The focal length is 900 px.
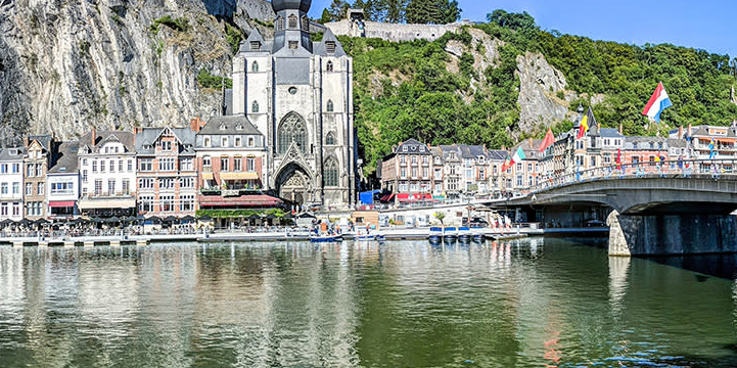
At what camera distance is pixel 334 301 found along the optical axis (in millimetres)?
39376

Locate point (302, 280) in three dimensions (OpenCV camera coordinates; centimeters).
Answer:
(-350, 507, 4731)

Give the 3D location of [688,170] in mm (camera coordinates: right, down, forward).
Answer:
(17254, -754, 50429)

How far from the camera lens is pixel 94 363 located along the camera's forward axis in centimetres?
2562

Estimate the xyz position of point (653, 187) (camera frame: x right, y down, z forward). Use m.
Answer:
(16.59, 0.20, 54.28)

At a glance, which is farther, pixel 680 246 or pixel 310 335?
pixel 680 246

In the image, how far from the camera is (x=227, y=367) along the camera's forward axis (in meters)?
25.2

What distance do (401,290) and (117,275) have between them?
16.9 meters

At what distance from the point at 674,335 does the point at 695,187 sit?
63.1ft

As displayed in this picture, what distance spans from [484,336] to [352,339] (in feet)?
14.9

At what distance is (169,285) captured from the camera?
44.7 meters

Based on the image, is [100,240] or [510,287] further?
[100,240]

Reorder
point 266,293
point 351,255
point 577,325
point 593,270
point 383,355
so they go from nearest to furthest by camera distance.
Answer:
point 383,355 → point 577,325 → point 266,293 → point 593,270 → point 351,255

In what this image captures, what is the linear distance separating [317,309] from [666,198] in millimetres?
25773

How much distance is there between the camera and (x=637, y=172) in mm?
56147

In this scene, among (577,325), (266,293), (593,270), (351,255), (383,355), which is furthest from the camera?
(351,255)

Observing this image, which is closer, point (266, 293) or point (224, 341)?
point (224, 341)

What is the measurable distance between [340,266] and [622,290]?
1825 cm

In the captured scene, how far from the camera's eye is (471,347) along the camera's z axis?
95.3 feet

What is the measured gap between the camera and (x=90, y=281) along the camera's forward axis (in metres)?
46.9

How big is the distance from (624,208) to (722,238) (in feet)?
31.3

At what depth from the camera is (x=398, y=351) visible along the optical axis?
28.1 meters

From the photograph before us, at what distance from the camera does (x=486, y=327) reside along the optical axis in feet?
108
